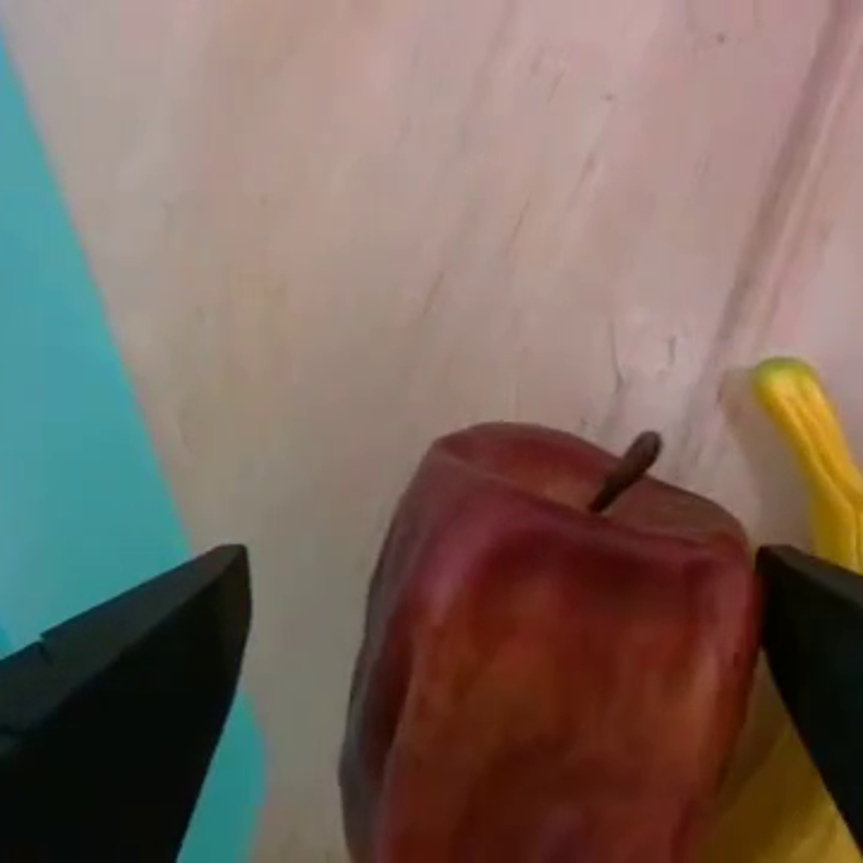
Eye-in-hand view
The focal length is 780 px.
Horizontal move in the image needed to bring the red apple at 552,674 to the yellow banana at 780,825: right.
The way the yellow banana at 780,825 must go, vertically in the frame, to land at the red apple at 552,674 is up.
